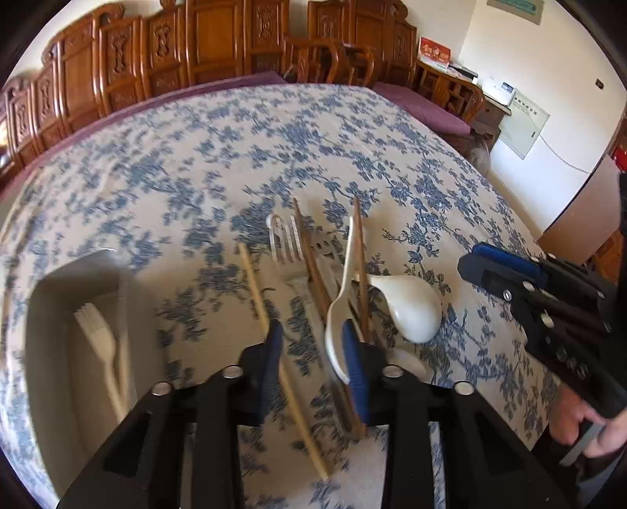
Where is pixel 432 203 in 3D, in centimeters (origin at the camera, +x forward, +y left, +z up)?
(27.2, -15.1, 8.0)

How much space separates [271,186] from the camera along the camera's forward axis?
249 millimetres

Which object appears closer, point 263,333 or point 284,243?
point 263,333

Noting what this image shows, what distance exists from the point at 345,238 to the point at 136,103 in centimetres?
121.6

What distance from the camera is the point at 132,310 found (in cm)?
11.5

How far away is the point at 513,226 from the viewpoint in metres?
0.288

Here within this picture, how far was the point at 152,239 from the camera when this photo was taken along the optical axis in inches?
7.64

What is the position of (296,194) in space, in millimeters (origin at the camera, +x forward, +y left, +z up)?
(246, 18, 75)

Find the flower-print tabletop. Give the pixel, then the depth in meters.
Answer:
[274,129], 0.323 meters

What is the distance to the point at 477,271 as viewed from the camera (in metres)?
0.122

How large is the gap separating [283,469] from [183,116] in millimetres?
529

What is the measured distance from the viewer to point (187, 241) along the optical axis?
0.198 meters

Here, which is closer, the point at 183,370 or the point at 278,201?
the point at 183,370

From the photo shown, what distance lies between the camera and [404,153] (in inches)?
13.17

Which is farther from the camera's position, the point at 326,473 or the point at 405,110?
the point at 405,110

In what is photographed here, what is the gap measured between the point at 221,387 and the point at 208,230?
171 millimetres

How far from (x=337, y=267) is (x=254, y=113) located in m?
0.337

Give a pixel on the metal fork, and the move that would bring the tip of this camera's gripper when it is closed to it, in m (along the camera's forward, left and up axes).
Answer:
[288,251], offset (0.074, 0.021, 0.048)

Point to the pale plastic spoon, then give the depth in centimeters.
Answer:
(340, 309), 16.6 centimeters

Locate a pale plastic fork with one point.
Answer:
(100, 341)

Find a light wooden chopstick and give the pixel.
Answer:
(257,290)

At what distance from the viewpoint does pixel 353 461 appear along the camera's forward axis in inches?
4.78
